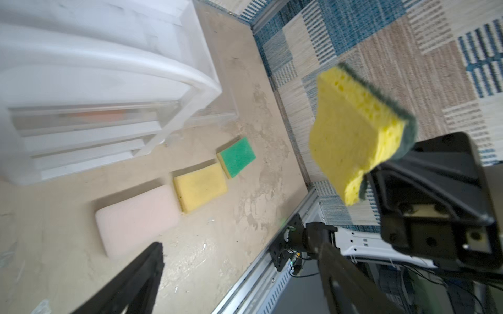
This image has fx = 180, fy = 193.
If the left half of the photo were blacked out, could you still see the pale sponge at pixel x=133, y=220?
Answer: No.
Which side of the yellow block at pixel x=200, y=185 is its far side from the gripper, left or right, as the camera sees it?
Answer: Left.
